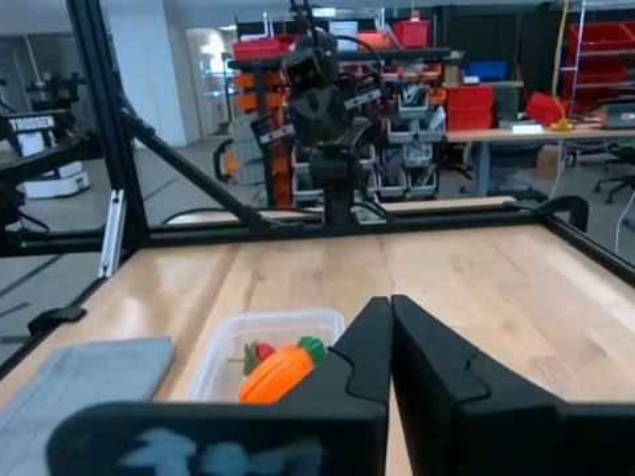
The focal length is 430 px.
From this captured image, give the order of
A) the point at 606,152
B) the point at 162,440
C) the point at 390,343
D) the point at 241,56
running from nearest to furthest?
the point at 162,440, the point at 390,343, the point at 241,56, the point at 606,152

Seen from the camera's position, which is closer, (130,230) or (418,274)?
(418,274)

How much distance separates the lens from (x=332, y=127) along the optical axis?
539mm

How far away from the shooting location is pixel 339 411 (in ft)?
0.115

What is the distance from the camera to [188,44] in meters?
4.617

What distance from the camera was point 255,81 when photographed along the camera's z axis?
2.253m

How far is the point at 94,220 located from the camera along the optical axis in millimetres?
3119

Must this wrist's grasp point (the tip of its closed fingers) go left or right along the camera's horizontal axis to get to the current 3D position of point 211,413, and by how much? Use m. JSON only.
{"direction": "left", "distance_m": 0.027}

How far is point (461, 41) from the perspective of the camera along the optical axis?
3358 mm

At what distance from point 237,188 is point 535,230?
2.624 meters

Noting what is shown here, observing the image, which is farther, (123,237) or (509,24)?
(509,24)

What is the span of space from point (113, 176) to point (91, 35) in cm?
20.2

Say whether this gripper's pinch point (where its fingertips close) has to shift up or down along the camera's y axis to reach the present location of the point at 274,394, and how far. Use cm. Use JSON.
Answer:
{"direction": "down", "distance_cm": 11.0}

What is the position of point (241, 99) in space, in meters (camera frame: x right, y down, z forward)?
(-0.414, -0.758, 2.401)

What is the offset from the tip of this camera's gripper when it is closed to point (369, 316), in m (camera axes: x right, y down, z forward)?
(-0.007, -0.002, -0.018)

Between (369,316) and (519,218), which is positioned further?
(519,218)

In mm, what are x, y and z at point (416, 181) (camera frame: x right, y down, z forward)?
(487, -277, 2100)

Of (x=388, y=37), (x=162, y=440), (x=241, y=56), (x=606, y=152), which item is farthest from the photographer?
(x=606, y=152)

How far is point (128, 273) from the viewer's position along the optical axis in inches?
25.88

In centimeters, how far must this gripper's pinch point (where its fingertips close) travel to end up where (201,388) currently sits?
31.6

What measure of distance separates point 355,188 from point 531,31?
132.90 inches

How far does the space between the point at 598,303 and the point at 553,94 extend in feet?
11.130

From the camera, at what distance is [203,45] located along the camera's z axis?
4623 millimetres

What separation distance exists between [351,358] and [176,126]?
16.770 ft

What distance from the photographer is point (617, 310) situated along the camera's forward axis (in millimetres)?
451

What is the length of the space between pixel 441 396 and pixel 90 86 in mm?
726

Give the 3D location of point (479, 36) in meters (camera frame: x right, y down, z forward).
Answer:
(1.286, -1.601, 3.332)
